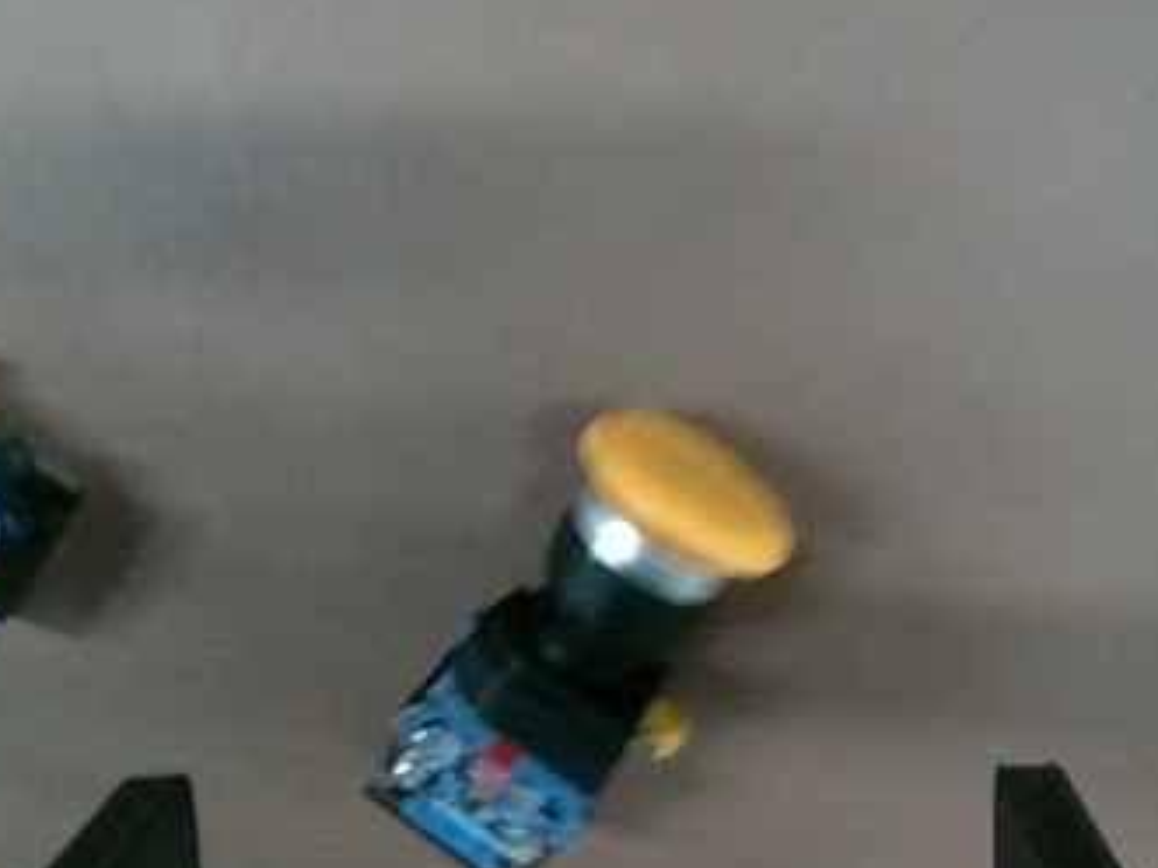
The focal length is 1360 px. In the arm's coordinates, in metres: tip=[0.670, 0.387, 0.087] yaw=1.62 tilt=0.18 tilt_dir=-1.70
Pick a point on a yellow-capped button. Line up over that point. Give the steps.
Yellow-capped button: pixel (575, 628)
Going straight down, the gripper lands at: (678, 642)
Gap right in the picture ≈ -0.016 m
Gap up in the picture ≈ 0.002 m
Picture right, in the arm's axes = (cos(yaw), sin(yaw)) = (cos(1.62), sin(1.62)) = (-0.049, 0.999)
Picture up, in the arm's axes = (-sin(yaw), cos(yaw)) = (-0.999, -0.049)
Move = gap right × picture right + gap up × picture up = -0.016 × (-0.049, 0.999) + 0.002 × (-0.999, -0.049) = (-0.001, -0.016) m
New position = tip + move = (0.670, 0.387) + (-0.001, -0.016) = (0.669, 0.371) m
Length of the move = √((-0.001)² + (-0.016)²) = 0.016 m
Lined up before moving (within 0.02 m)? 0.016 < 0.02, so yes
